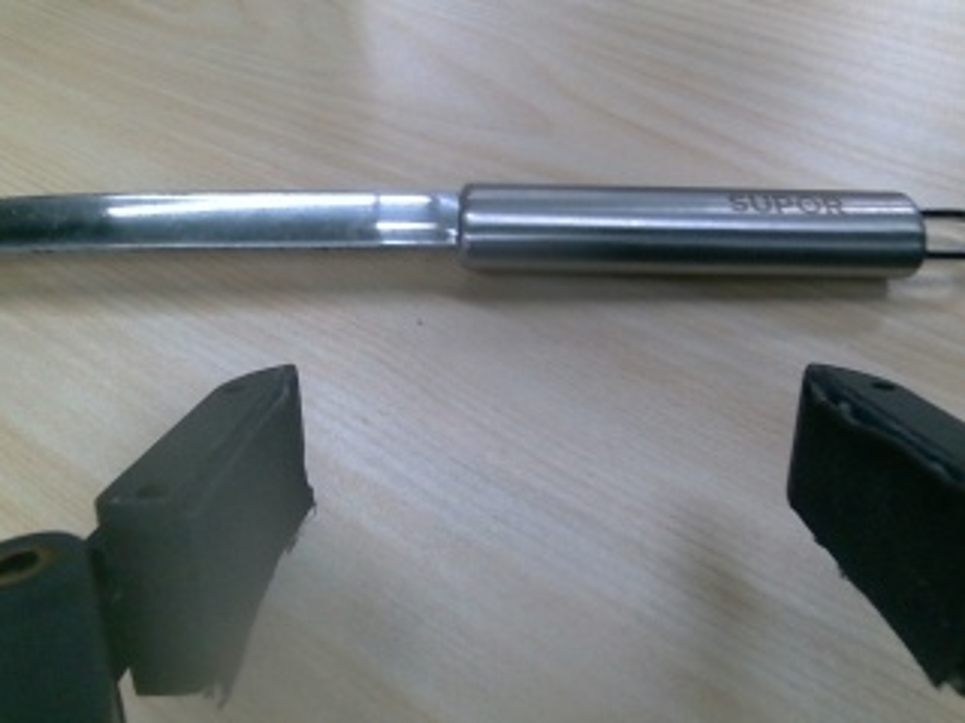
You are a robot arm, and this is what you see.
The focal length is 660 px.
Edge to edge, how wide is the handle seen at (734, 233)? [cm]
Around 1.8 centimeters.
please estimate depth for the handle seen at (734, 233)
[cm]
Around 14.1 centimeters.
